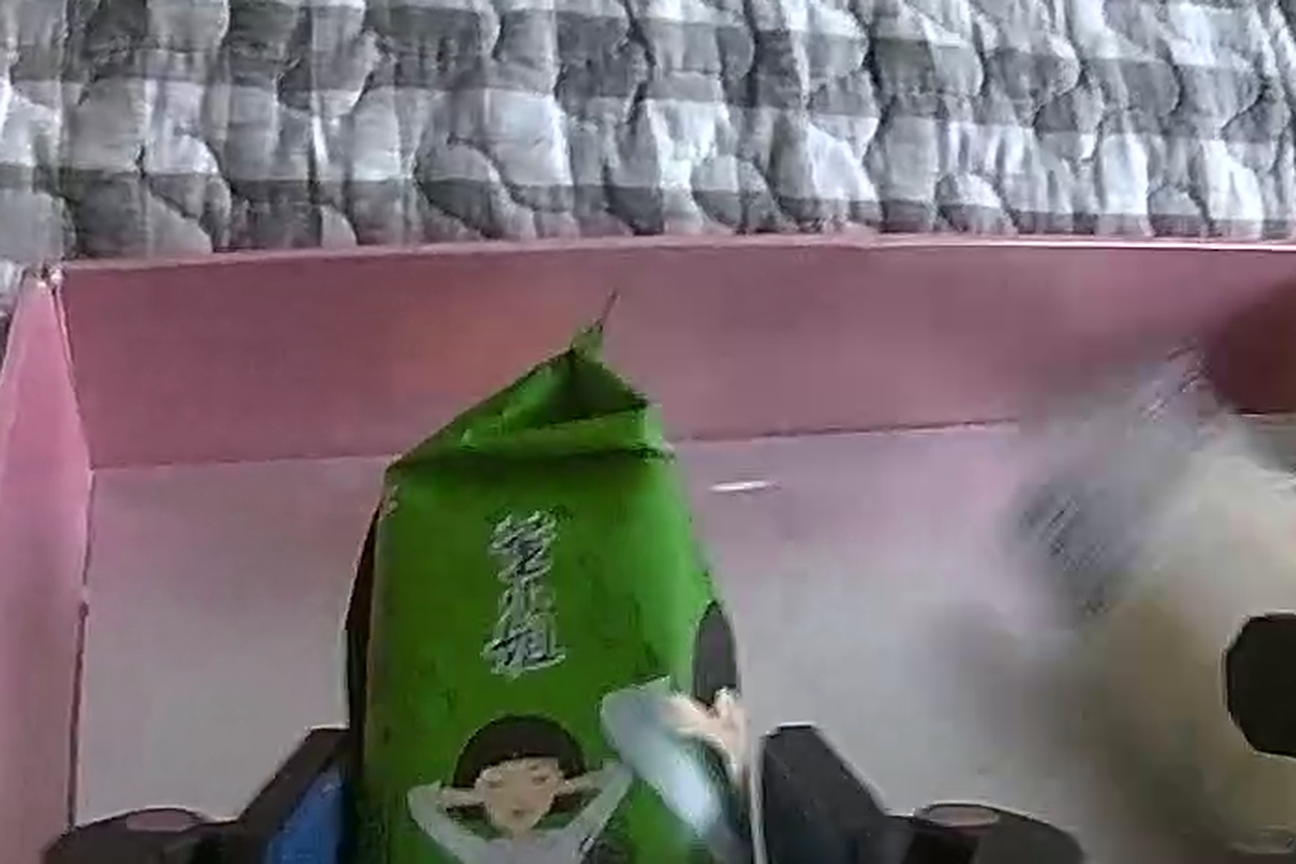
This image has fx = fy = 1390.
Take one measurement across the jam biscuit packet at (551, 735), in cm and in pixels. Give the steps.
Real span: about 3.8 cm
Edges: (357, 735), (744, 735)
Span in the image = 744 - 357 = 387 px
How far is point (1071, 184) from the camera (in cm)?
26.3
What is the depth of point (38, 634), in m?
0.185
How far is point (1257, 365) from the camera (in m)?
0.259
